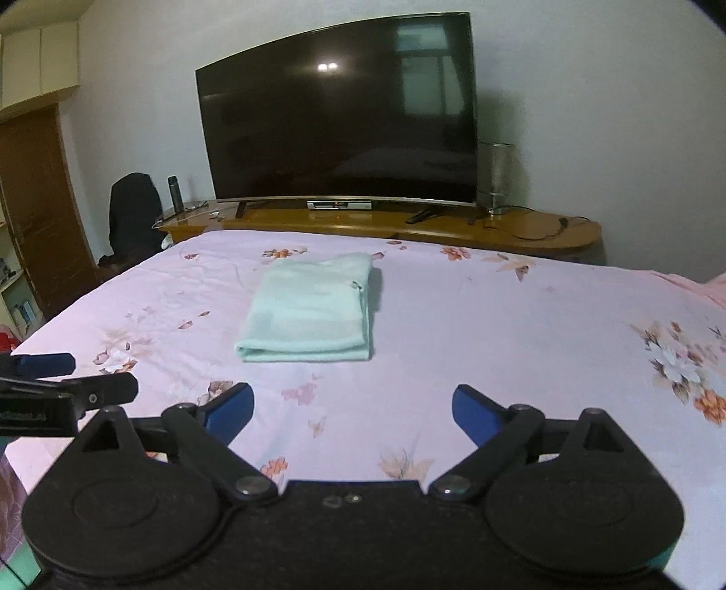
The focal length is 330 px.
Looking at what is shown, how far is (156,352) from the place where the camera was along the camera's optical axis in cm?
49.1

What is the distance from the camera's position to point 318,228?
1.216 metres

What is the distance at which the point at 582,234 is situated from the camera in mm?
996

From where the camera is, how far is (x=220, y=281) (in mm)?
680

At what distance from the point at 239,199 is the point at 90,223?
7.398 ft

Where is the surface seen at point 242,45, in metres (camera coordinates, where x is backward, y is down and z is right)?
(-1.258, -1.356, -0.562)

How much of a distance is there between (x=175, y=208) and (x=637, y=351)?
2.099 m

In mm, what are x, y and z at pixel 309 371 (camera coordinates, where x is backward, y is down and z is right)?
(-437, 82, -55)

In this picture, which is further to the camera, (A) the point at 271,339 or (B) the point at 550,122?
(B) the point at 550,122

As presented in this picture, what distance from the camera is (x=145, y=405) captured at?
1.290ft

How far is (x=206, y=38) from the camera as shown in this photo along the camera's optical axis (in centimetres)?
127.2

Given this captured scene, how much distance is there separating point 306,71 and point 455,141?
611 millimetres

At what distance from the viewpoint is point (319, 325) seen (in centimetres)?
48.3

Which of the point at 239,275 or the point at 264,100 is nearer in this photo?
the point at 239,275

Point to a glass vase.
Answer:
[497,177]

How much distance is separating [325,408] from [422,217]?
92.9 cm

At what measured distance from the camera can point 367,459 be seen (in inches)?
12.52

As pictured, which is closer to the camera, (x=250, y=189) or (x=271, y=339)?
(x=271, y=339)
